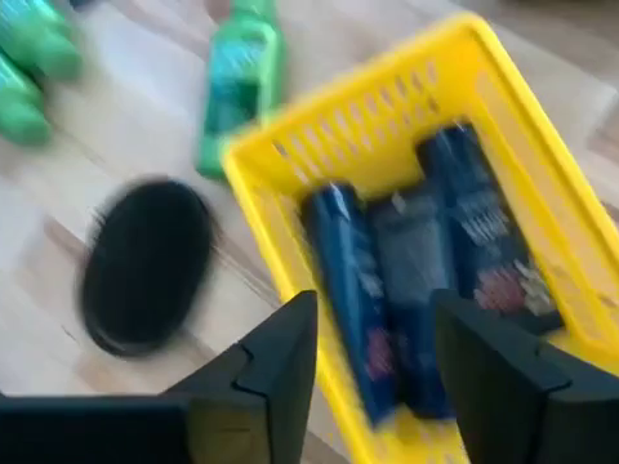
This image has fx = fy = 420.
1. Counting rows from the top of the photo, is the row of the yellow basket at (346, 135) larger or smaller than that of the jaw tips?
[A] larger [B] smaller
B
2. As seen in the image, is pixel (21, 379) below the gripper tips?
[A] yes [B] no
A
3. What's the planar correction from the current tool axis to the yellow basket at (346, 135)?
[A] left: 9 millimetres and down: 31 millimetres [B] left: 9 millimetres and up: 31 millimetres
B
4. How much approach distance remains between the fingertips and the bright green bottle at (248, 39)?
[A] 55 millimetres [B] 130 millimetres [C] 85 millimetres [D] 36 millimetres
B
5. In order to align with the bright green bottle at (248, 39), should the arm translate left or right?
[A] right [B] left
B
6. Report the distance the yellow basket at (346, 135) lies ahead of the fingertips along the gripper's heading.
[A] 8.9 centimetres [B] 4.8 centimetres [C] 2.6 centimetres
A
